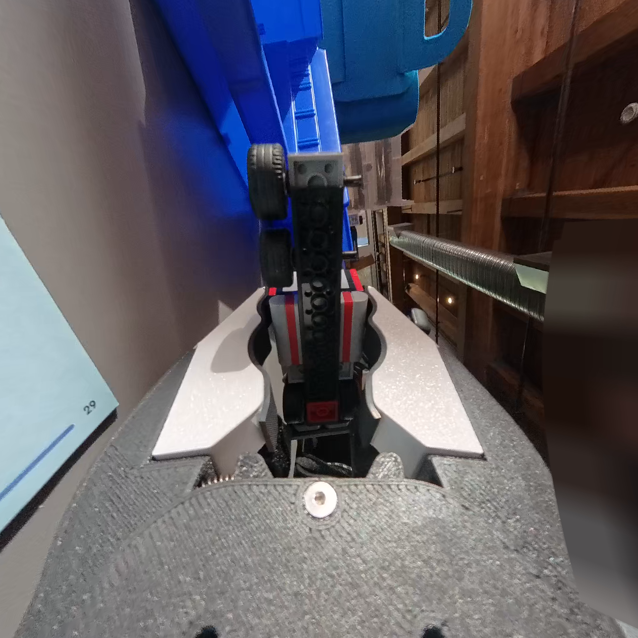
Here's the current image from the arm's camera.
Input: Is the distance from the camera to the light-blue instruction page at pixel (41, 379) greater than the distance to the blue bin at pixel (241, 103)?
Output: nope
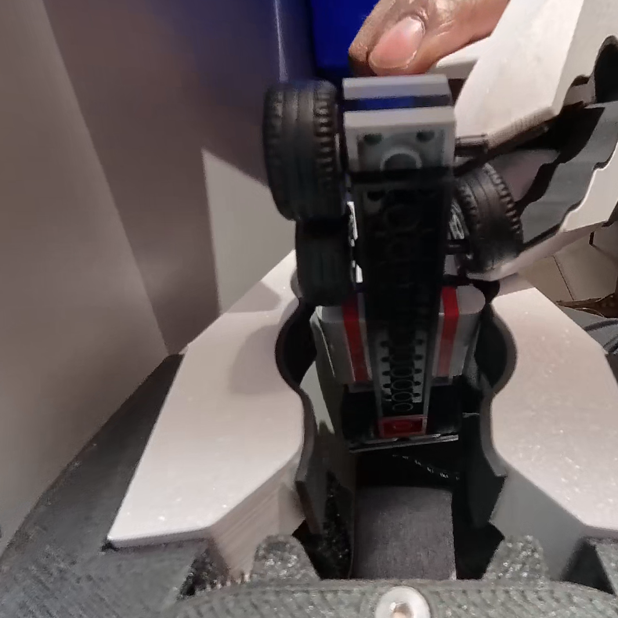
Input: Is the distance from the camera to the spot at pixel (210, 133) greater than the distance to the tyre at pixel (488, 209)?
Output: yep
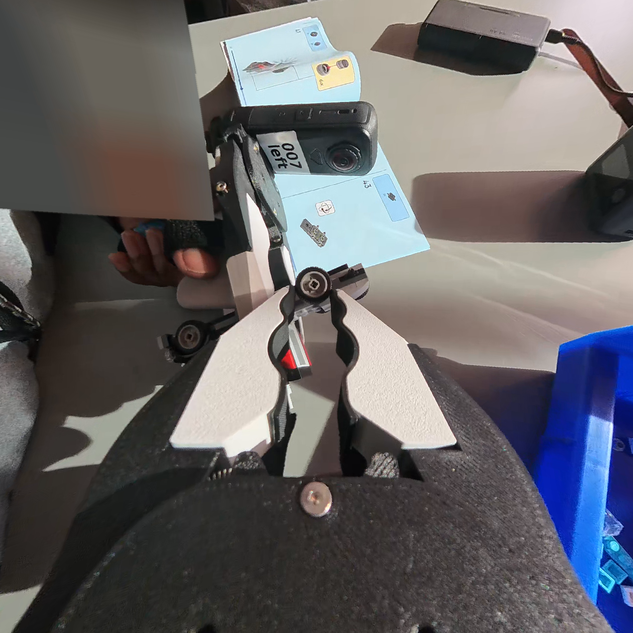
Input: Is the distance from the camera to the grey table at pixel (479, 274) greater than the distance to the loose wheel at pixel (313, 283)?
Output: yep
